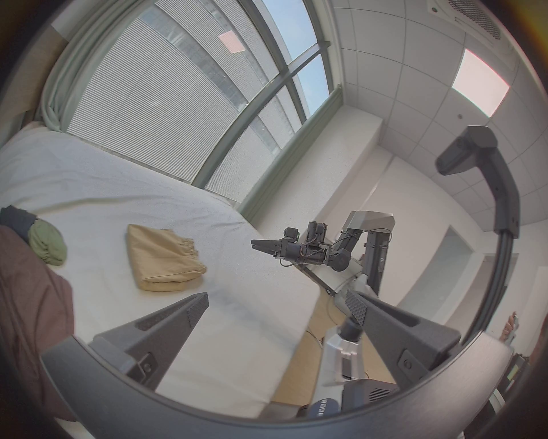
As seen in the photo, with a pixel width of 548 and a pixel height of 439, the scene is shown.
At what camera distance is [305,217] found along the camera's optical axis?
2126mm

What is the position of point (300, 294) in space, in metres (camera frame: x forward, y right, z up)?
(0.847, 0.166, -0.462)

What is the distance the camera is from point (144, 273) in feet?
0.955

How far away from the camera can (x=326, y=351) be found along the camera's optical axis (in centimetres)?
35.4

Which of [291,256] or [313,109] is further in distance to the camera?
[313,109]

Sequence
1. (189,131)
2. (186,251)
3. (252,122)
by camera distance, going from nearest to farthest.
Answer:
(186,251) → (189,131) → (252,122)

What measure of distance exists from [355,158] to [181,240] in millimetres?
2348

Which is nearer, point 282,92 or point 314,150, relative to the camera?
point 282,92

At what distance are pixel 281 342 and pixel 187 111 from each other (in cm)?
163.8

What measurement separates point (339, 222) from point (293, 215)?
0.975 m

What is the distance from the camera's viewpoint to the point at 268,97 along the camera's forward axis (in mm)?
1292

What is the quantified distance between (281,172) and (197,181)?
1.188 metres

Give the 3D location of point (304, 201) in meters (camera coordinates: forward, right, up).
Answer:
(2.158, 0.457, 0.269)

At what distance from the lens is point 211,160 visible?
4.609 ft

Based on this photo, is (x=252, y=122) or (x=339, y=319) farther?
(x=339, y=319)

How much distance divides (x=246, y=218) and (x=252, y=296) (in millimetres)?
1673

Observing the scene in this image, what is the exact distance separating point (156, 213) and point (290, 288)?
2.698 ft

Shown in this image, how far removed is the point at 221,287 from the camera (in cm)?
50.4

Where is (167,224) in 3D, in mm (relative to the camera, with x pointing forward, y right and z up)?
(578, -482, -21)

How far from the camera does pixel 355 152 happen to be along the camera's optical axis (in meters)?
1.946

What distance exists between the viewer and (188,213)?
2.641ft

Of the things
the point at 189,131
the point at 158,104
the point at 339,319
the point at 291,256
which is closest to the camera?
the point at 291,256

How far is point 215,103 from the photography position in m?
1.089
